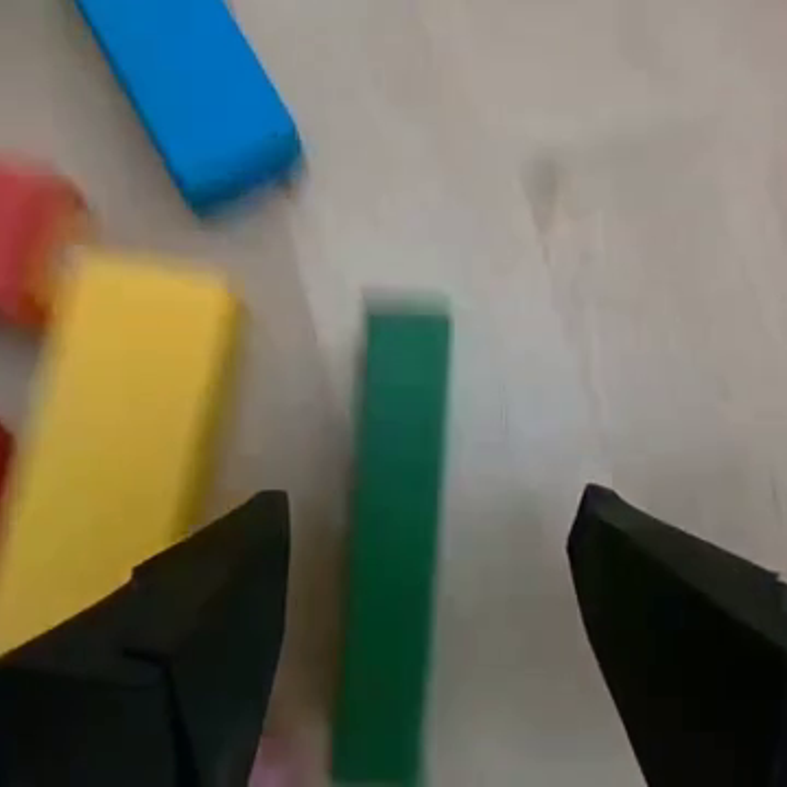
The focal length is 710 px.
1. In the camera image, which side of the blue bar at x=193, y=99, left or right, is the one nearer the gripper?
right
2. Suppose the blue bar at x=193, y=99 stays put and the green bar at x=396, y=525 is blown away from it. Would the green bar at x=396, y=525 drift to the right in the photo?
yes
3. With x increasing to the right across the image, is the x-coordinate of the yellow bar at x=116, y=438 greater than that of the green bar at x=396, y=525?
no
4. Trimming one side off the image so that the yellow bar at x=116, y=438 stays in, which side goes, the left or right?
right
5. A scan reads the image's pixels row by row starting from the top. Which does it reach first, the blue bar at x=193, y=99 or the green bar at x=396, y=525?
the blue bar
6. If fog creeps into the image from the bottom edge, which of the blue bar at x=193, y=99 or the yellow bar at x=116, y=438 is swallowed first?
the yellow bar
